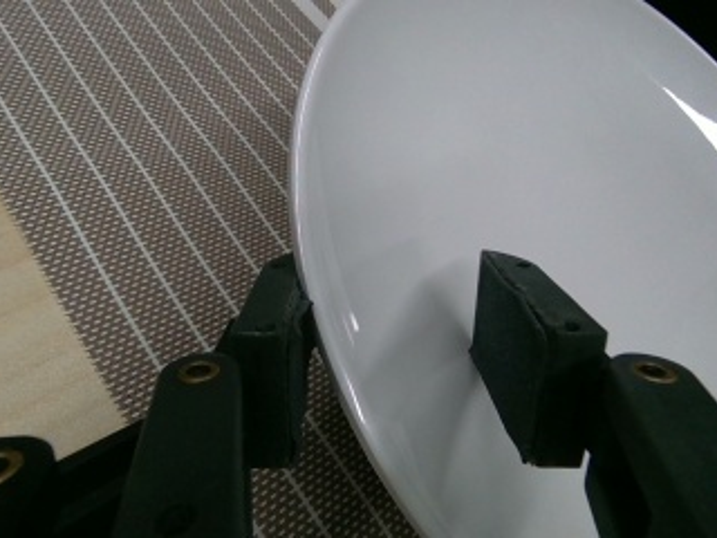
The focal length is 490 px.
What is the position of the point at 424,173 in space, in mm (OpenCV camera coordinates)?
(17, -24, 123)

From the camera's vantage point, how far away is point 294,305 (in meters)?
0.08

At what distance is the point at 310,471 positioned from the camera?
0.12 meters

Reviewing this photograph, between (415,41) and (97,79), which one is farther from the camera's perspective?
(97,79)

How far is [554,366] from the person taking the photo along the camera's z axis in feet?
0.23

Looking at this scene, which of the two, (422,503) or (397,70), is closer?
(422,503)

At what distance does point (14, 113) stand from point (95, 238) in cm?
5.4

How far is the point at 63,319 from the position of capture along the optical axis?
124 millimetres

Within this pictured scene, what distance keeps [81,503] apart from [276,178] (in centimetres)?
12.9

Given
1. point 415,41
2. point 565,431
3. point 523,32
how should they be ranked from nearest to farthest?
point 565,431, point 415,41, point 523,32

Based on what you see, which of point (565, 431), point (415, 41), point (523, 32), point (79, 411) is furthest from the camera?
point (523, 32)

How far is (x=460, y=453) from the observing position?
8.7cm

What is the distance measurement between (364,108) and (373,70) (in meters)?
0.01

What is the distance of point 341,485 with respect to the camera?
0.12 m

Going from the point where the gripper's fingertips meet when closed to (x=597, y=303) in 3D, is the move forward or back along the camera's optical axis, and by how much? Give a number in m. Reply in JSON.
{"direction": "forward", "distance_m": 0.026}

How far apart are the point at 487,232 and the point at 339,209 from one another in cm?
4.4

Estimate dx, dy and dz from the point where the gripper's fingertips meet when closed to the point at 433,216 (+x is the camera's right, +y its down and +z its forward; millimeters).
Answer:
(9, -20, 4)

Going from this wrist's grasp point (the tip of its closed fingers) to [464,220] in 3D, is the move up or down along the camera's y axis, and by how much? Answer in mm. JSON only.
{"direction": "up", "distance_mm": 20}

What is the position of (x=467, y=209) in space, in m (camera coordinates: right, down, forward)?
(0.028, -0.015, 0.126)

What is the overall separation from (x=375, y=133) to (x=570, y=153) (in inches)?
3.22

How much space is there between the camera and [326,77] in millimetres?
112

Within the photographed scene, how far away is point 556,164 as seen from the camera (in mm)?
159

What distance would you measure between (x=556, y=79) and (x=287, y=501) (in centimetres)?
15.9

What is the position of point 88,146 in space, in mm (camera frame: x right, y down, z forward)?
(-86, -39, 154)

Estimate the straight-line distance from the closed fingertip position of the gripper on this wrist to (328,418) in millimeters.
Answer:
42

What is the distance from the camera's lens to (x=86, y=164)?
0.492ft

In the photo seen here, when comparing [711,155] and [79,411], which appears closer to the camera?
[79,411]
